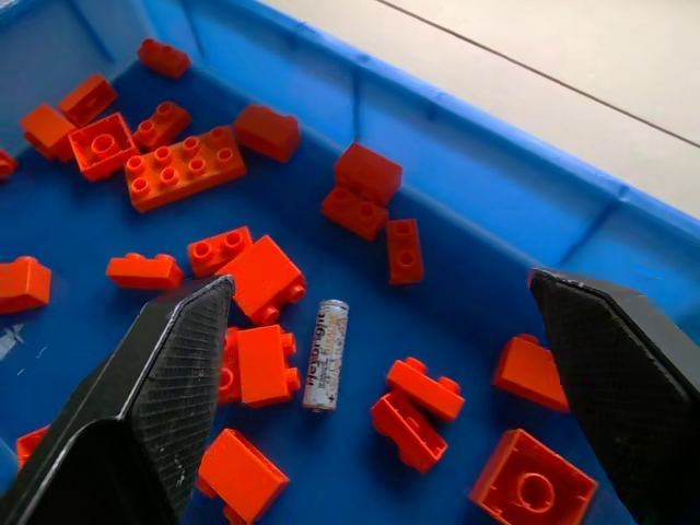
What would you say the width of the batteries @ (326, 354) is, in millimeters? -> 13 millimeters or so.
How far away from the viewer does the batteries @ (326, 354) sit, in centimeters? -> 17.4 centimeters from the camera.
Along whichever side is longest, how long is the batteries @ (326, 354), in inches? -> I'd say 1.8 inches.
